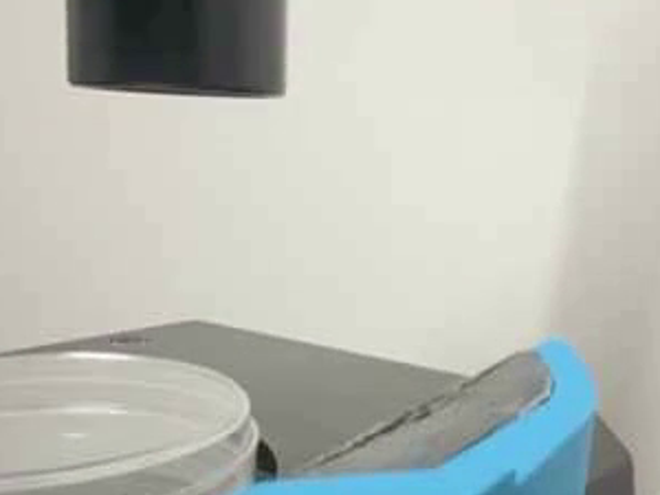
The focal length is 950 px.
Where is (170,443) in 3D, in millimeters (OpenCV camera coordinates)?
(-25, 31, 154)

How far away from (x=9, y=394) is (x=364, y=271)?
0.26 metres

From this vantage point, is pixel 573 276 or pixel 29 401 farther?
pixel 573 276

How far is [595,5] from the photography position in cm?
33.9

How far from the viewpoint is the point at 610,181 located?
0.34 metres

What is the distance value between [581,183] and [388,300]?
10.4 cm

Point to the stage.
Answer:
(357, 390)

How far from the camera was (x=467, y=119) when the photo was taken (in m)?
0.38

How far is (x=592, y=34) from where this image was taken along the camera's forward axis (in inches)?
13.43

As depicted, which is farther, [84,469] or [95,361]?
[95,361]

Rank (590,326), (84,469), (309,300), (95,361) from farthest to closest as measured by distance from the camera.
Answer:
(309,300) → (590,326) → (95,361) → (84,469)

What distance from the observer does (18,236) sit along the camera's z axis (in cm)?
59.9

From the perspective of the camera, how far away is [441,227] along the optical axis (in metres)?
0.39

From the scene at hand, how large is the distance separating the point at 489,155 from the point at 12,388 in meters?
0.24

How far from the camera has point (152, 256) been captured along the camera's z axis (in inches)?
20.36

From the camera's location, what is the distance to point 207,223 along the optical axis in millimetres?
488

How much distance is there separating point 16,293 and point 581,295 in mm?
383

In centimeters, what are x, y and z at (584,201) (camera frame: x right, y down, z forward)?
(9.4, -1.7, 34.7)
